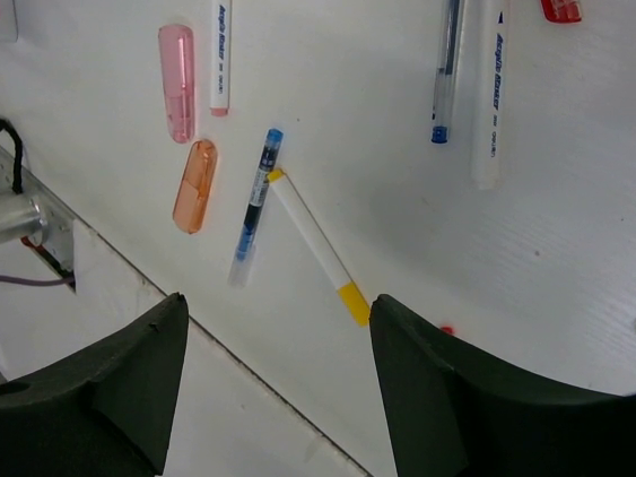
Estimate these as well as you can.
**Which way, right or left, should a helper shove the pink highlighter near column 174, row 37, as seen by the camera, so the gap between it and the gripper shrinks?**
right

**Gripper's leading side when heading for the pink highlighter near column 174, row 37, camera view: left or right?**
left

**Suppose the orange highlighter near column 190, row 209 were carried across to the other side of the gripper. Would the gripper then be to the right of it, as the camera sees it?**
no

